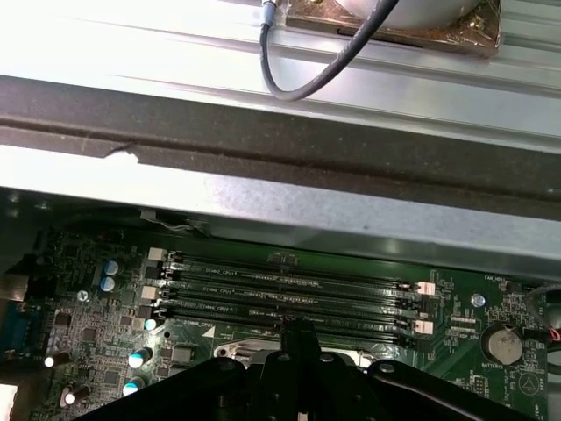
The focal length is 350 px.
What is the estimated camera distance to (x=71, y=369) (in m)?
0.191

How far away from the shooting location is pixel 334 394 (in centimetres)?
8.9

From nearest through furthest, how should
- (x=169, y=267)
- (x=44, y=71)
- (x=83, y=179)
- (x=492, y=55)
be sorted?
(x=83, y=179), (x=169, y=267), (x=44, y=71), (x=492, y=55)

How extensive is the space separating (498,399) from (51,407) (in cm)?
25.3

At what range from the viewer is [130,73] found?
9.40 inches

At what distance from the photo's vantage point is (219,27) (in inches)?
9.98

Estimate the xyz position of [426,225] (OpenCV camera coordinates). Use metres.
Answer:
(0.025, 0.001, 0.059)

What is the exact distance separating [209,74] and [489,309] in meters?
0.239

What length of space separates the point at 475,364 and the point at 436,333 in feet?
0.093

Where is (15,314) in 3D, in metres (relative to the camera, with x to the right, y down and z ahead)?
(-0.143, 0.053, 0.186)

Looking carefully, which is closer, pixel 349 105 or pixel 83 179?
pixel 83 179

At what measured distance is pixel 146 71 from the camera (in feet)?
0.789

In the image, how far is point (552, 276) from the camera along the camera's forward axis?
19.5 centimetres

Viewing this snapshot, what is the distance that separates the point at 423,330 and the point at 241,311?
0.331ft

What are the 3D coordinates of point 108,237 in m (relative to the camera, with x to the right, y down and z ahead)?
(-0.101, 0.012, 0.205)

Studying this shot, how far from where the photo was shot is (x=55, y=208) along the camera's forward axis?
0.492 feet

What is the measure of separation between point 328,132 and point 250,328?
16.3 centimetres

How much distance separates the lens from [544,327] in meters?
0.207

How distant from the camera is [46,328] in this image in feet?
0.636

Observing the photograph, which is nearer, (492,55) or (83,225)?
(83,225)

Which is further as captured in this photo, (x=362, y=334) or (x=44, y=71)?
(x=44, y=71)

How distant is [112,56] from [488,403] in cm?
28.0

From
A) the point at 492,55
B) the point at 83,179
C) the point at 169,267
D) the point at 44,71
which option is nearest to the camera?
the point at 83,179
